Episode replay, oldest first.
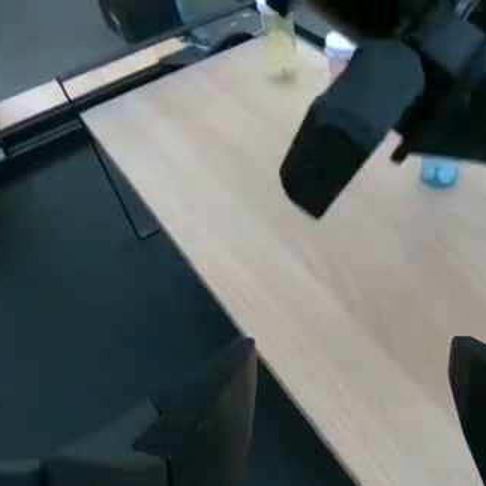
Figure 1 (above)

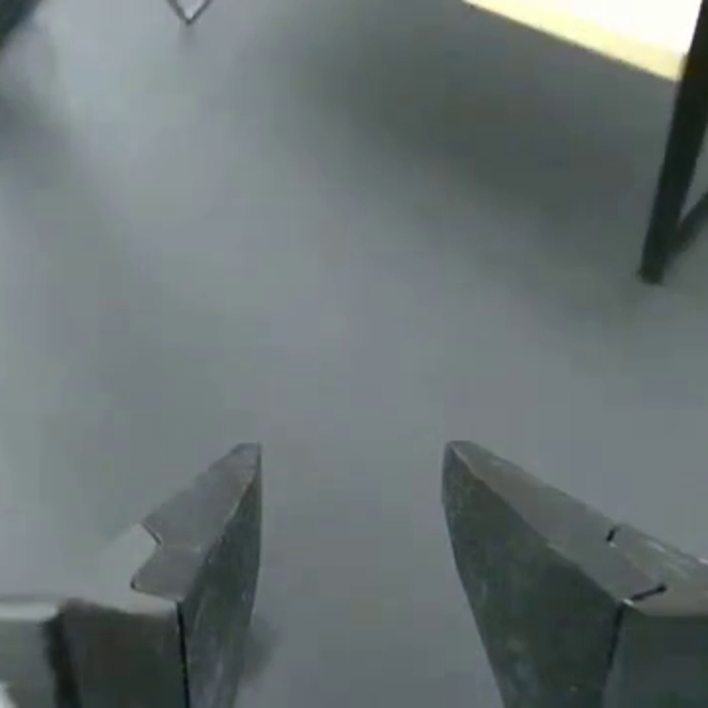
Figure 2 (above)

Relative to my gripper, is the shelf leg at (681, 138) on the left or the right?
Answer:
right
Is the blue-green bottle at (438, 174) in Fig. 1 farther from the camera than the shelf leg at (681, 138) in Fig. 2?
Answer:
yes
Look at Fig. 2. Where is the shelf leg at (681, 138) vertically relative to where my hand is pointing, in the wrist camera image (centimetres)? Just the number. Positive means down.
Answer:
-5.1
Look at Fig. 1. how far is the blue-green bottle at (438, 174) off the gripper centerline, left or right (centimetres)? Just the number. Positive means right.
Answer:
6.8
